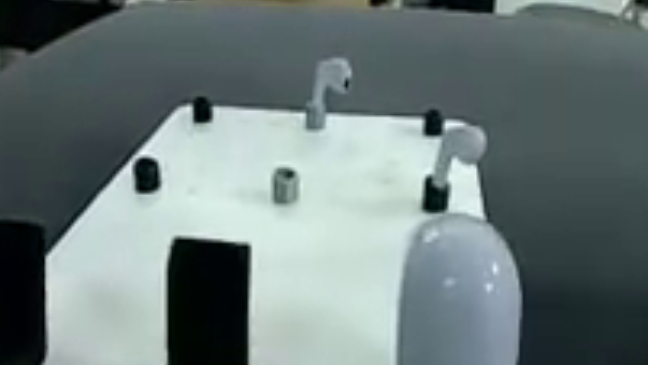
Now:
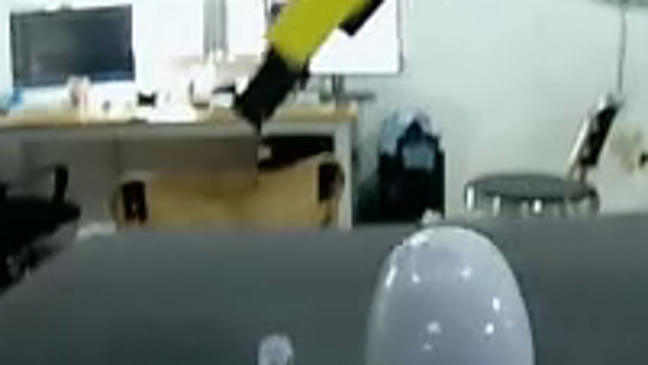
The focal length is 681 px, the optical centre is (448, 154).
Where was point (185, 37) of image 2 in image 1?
out of view
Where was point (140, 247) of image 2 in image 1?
[187, 7]
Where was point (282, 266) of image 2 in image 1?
[337, 32]
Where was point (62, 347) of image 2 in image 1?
[106, 84]
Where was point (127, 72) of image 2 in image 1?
out of view
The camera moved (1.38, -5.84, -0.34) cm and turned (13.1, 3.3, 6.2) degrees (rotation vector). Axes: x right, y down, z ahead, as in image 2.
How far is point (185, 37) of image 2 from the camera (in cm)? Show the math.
Match in image 1: out of view, so can't triangulate
Estimated depth ≈ 274.5 cm
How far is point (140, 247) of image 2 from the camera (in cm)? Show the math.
Match in image 1: (187, 7)
Lens distortion: too large to triangulate
Estimated depth ≈ 63.2 cm
